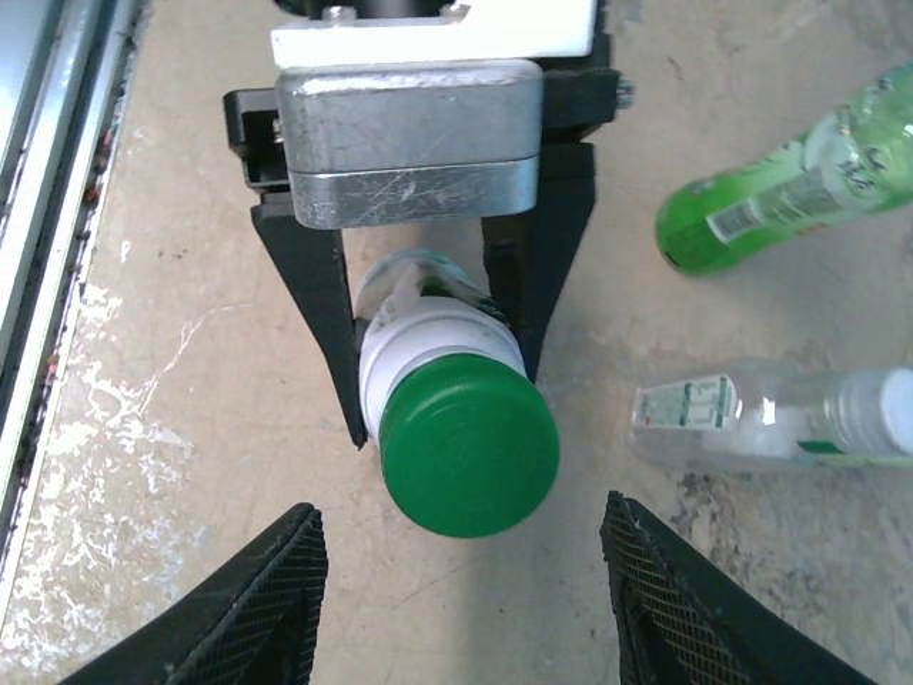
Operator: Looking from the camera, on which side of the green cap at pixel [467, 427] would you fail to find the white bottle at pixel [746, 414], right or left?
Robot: Left.
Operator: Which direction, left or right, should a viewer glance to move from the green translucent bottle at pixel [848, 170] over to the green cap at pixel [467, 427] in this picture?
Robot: Left.
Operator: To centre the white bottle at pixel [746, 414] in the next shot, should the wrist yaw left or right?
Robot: Right.
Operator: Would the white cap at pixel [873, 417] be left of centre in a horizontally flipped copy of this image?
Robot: Yes.
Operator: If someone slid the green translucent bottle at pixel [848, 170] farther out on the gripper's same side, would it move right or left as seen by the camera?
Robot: Right.
